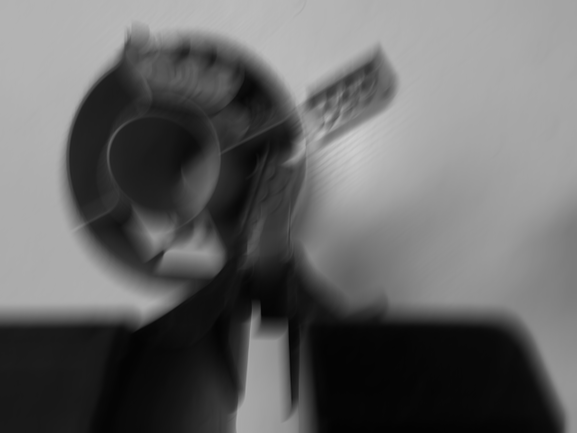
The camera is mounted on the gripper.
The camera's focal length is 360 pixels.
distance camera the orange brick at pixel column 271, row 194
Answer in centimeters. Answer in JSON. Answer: {"result_cm": 24.6}
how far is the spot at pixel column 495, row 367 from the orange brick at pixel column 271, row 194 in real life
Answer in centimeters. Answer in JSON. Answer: {"result_cm": 21.9}
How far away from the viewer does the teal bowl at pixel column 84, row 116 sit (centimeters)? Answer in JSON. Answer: {"result_cm": 21.6}
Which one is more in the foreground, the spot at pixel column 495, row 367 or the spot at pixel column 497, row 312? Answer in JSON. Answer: {"result": "spot at pixel column 495, row 367"}
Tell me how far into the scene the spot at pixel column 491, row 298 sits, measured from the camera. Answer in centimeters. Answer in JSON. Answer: {"result_cm": 27.9}
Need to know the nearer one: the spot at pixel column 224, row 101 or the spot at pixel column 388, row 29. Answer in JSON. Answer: {"result": "spot at pixel column 224, row 101"}
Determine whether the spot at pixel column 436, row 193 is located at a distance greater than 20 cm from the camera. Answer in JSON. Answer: {"result": true}
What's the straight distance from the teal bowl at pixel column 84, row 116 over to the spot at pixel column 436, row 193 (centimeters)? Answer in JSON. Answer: {"result_cm": 25.6}
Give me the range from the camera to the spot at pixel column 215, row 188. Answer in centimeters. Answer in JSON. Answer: {"result_cm": 18.4}
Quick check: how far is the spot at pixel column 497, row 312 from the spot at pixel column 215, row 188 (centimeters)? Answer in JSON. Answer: {"result_cm": 24.4}
